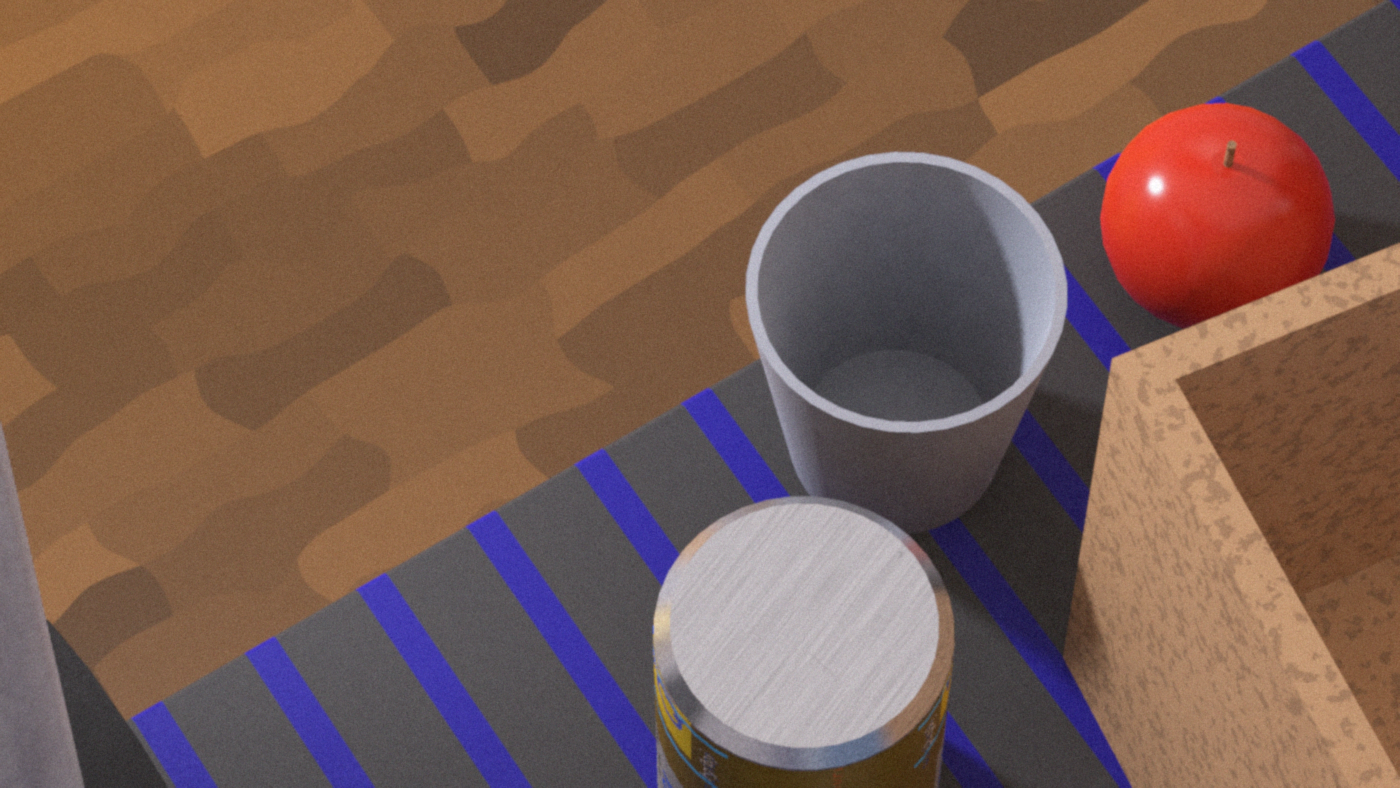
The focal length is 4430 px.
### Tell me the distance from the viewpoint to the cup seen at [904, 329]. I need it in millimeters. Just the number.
1232

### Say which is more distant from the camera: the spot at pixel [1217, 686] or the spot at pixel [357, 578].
spot at pixel [357, 578]

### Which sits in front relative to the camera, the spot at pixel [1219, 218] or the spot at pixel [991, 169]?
spot at pixel [1219, 218]

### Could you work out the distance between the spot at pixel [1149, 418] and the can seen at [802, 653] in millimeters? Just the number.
106

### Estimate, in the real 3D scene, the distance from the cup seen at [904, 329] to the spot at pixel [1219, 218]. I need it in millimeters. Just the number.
95

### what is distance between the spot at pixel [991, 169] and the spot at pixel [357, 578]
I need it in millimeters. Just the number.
397

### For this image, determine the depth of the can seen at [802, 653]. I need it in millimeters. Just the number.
1080

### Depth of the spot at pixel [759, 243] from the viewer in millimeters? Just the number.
1163

